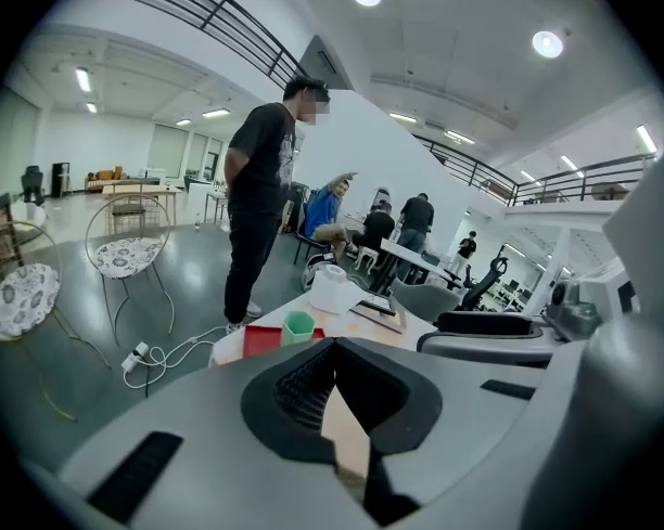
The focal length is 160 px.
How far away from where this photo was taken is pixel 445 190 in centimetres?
268.4

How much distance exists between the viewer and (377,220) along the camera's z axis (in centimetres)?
245.7

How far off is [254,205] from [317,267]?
3.102ft

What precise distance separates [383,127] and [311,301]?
148.75 inches

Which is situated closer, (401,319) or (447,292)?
(401,319)

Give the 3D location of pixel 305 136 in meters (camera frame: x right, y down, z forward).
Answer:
(-0.616, -2.979, 3.140)

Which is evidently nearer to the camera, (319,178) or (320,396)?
(320,396)

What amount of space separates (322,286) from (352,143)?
11.756 feet

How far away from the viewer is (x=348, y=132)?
285.7cm

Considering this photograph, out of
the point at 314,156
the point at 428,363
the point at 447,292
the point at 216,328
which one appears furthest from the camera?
the point at 314,156

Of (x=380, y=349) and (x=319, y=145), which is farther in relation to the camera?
(x=319, y=145)

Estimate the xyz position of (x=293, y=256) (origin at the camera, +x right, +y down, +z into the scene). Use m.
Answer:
(-0.553, -0.124, 2.309)

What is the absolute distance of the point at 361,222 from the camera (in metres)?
3.027

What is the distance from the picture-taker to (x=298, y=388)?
0.069 metres

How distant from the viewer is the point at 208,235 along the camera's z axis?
2.032 meters

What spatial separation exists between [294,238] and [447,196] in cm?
313.9

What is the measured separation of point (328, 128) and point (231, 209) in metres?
3.582

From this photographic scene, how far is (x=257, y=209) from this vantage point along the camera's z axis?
68.9cm

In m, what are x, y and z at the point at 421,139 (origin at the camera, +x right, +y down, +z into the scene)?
(2.565, -3.582, 3.600)

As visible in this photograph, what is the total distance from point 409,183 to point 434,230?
1063 millimetres

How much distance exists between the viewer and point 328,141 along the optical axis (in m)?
3.037

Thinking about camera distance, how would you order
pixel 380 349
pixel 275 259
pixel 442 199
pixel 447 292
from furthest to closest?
pixel 442 199, pixel 275 259, pixel 447 292, pixel 380 349

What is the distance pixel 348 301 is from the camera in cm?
53.4
